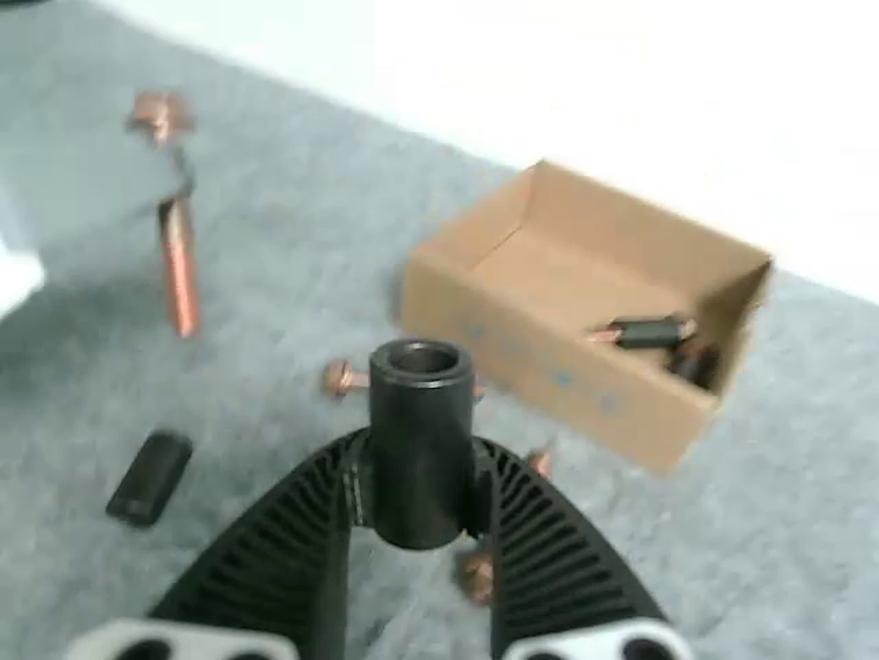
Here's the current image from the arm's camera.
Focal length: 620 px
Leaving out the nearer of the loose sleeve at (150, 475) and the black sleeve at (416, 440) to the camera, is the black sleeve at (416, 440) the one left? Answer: no
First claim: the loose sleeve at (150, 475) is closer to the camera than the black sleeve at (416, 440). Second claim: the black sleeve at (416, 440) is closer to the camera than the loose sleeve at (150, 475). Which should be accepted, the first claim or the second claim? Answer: the second claim
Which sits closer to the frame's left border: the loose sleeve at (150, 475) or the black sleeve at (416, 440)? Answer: the loose sleeve
